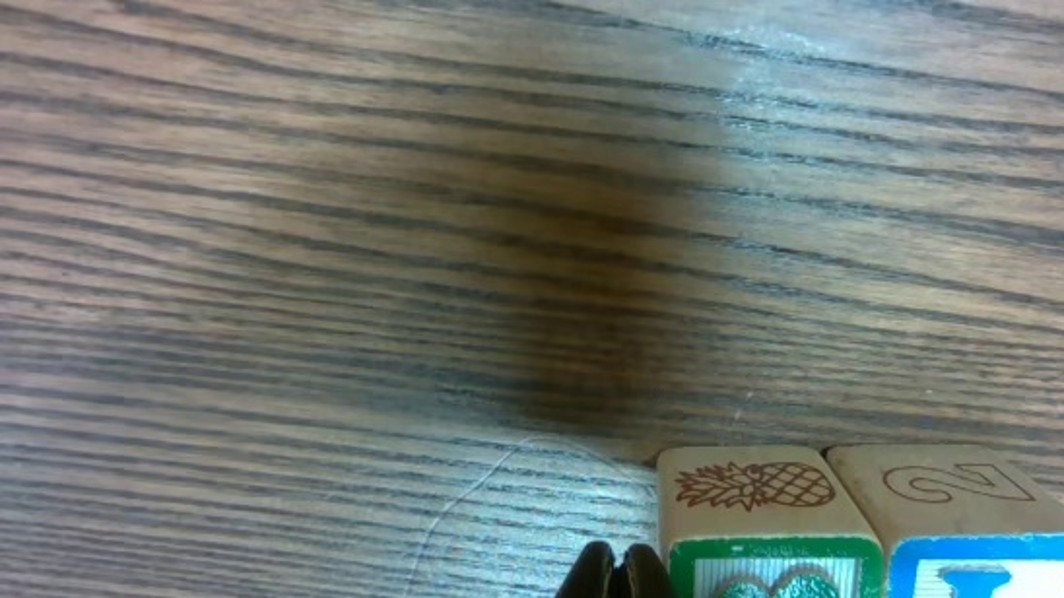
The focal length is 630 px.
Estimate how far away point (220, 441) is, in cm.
11.4
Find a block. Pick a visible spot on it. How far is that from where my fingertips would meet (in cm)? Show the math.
Where the fingertips would meet: pixel (614, 577), depth ~ 9.5 cm
Block: pixel (769, 546), depth ~ 8.2 cm
Forward = object depth - fingertip depth = 8.2 - 9.5 = -1.3 cm
Right of the fingertips ~ 2.0 cm
Down from the fingertips ~ -0.9 cm
Distance = sqrt(forward**2 + right**2 + down**2) = sqrt((-1.3)**2 + 2.0**2 + (-0.9)**2) = 2.5 cm
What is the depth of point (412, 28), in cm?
9.6
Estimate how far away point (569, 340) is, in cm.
10.9
